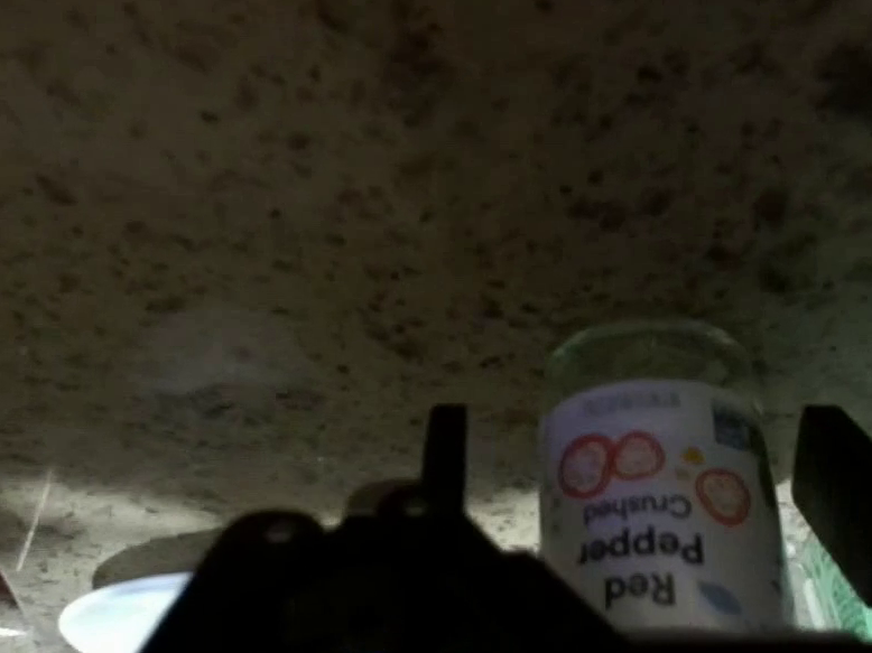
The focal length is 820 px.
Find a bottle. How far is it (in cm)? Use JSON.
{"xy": [659, 524], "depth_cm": 13.9}
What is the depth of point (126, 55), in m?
0.12
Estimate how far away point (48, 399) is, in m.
0.21
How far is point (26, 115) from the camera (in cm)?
13.1
